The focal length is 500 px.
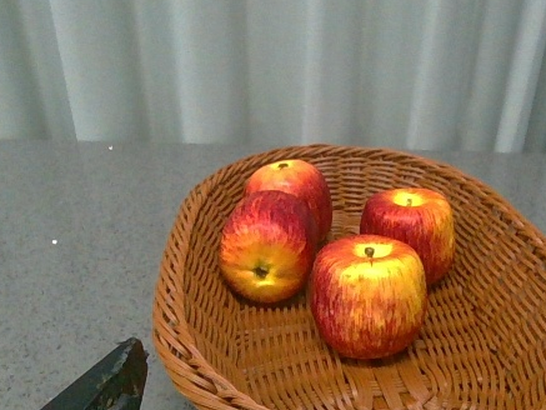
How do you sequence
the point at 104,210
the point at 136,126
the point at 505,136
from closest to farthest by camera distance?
the point at 104,210, the point at 505,136, the point at 136,126

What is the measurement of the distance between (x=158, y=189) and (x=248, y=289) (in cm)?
25.6

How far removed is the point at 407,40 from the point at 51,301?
1.658 feet

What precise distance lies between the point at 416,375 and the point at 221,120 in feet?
1.60

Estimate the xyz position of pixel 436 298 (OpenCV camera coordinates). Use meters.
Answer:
(0.116, 0.066, 0.344)

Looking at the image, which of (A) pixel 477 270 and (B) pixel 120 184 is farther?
(B) pixel 120 184

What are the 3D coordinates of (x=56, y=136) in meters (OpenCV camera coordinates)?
(-0.309, -0.096, 0.740)

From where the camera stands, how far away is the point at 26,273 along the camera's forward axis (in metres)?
0.40

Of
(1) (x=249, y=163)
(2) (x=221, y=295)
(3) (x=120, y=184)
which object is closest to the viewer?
(2) (x=221, y=295)

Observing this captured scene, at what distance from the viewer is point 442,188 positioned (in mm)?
414

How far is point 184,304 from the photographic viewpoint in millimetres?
256

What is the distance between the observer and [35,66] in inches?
27.64

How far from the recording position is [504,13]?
0.61 meters

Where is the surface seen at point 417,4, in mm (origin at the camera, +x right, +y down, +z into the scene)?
(175, -241, 608)

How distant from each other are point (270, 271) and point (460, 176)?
0.625 feet

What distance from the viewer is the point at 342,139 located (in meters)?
0.69

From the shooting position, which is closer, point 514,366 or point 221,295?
point 514,366

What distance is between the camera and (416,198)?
341mm

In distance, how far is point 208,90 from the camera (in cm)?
66.3

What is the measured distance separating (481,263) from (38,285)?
332 mm

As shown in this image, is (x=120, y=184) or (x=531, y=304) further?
(x=120, y=184)

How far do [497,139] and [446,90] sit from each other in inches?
4.01

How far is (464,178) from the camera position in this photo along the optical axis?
40.3 cm
